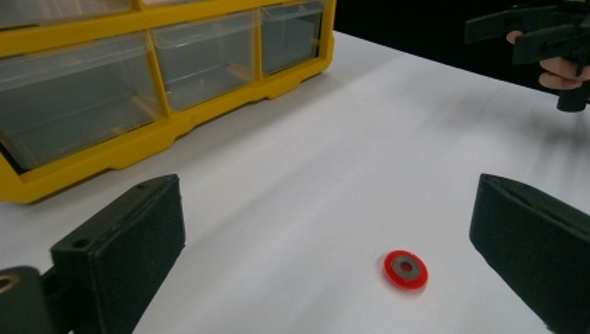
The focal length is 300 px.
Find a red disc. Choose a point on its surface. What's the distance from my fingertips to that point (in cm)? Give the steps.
Where the fingertips would meet: at (320, 187), depth ~ 11.4 cm
Red disc: at (407, 272), depth ~ 20.0 cm
Ahead = object depth - fingertip depth = 20.0 - 11.4 = 8.6 cm
Right of the fingertips ~ 6.5 cm
Down from the fingertips ~ 6.2 cm
Total distance = sqrt(ahead**2 + right**2 + down**2) = sqrt(8.6**2 + 6.5**2 + 6.2**2) = 12.4 cm
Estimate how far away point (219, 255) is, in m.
0.210
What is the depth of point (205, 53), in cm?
29.5
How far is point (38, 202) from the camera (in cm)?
23.6
